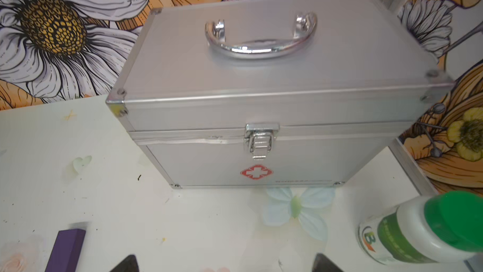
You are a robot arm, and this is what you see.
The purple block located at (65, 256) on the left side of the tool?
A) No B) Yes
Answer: B) Yes
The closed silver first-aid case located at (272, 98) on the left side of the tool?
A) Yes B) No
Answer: B) No
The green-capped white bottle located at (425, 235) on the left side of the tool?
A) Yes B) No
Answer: B) No
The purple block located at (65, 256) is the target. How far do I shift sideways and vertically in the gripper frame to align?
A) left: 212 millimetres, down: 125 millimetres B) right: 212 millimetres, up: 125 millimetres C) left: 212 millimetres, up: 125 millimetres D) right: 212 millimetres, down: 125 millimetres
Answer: A) left: 212 millimetres, down: 125 millimetres
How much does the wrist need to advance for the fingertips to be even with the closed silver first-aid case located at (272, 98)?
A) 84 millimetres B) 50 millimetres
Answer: A) 84 millimetres
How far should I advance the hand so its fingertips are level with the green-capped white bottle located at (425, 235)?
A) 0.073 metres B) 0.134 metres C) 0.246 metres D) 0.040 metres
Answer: D) 0.040 metres
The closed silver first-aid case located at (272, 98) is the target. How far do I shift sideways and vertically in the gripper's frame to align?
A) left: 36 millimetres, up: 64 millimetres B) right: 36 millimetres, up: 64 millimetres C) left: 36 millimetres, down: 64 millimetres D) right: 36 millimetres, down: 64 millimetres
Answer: B) right: 36 millimetres, up: 64 millimetres
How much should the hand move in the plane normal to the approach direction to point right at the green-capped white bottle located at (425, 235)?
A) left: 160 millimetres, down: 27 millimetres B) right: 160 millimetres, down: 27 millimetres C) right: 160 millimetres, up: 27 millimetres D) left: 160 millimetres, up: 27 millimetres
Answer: B) right: 160 millimetres, down: 27 millimetres
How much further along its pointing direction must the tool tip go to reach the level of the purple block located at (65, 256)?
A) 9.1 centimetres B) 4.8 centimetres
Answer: A) 9.1 centimetres
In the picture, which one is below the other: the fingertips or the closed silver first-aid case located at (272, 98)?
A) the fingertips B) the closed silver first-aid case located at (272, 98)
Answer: A) the fingertips
